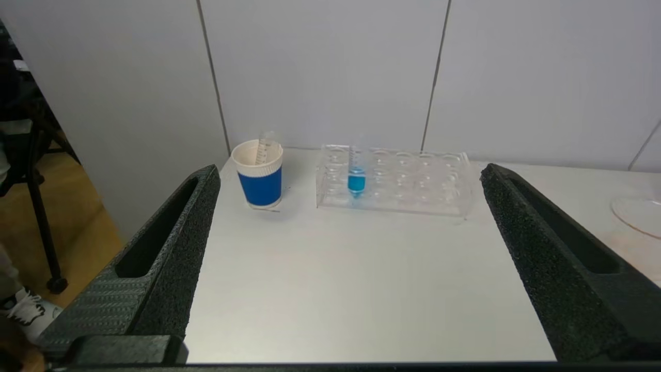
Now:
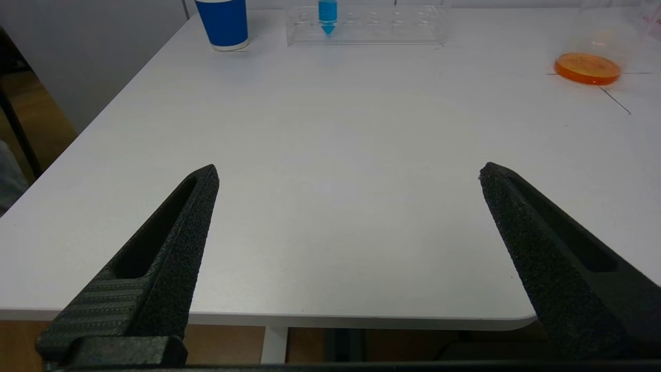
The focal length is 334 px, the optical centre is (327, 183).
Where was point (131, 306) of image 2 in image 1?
on the gripper
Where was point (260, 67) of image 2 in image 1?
[289, 238]
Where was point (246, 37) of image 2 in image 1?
[279, 196]
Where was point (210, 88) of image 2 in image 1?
[241, 263]
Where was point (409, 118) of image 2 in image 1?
[424, 335]
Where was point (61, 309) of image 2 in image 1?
out of view
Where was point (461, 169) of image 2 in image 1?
out of view
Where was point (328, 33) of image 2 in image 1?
[355, 200]
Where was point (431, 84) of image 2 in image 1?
[449, 285]
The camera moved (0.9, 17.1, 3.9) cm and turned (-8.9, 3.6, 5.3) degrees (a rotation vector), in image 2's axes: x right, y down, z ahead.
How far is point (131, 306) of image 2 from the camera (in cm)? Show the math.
Same point in image 1: it moves with the camera, so can't triangulate
Depth by eye ≈ 6.7 cm
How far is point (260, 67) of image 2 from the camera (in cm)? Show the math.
Same point in image 1: (289, 238)
Lens distortion: small
With the camera's turn undone = (289, 238) rotated by (8.9, -3.6, -5.3) degrees = (271, 190)
Parallax in y = 190 - 67 = 123 px
Pixels from centre = 190 - 183 = 7 px
Depth = (focal length · move down - pixels from centre · move ahead) / parallax = (334 · 17.1 - 7 · 3.9) / 123 = (5711.4 - 27.3) / 123 = 5684.1 / 123 = 46.2 cm
